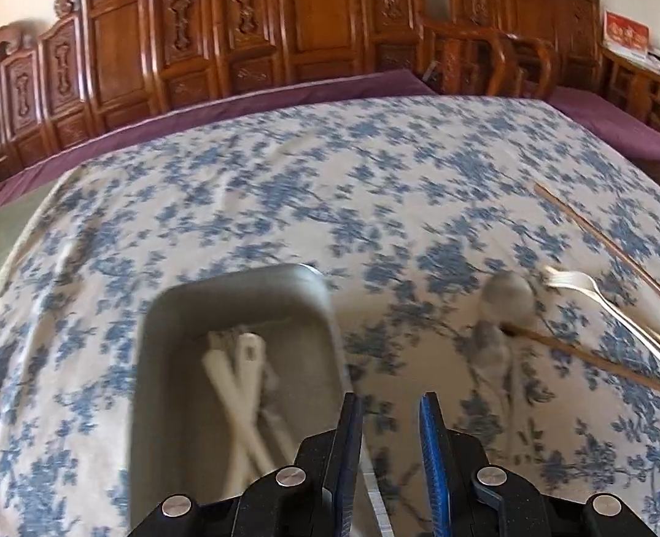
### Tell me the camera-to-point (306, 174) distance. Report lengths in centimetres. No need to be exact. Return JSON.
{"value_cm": 44}

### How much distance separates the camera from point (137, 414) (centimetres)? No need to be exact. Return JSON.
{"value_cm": 18}

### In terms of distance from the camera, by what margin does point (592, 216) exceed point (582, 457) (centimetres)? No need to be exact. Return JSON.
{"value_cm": 18}

